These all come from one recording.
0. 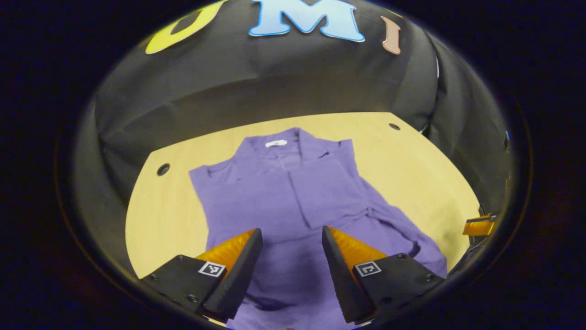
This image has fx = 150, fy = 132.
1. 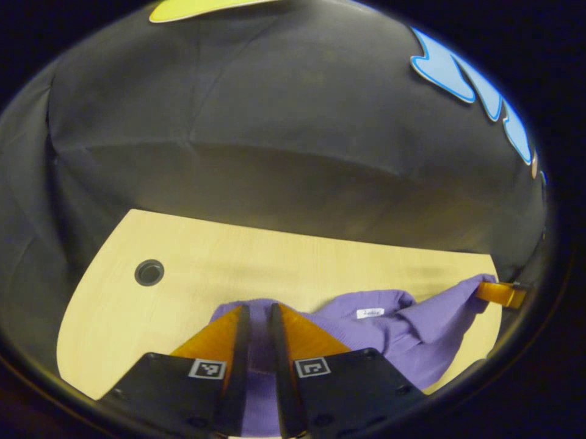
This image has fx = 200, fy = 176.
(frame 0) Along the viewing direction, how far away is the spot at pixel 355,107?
It's about 52.8 centimeters away.

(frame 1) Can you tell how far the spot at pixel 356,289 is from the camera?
Approximately 31.2 centimeters.

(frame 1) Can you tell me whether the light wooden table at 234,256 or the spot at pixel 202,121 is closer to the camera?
The spot at pixel 202,121 is closer to the camera.

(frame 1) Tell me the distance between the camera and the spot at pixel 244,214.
Around 36.9 centimeters.

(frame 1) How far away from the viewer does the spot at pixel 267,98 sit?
Looks like 20.2 centimeters.

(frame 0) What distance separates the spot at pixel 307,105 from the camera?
Maybe 48.0 centimeters.

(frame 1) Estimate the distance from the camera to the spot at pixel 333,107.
It's 20.5 centimeters away.

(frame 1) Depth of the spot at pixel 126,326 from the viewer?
16.5 centimeters or so.

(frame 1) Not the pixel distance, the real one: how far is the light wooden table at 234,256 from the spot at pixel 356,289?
~22.8 centimeters

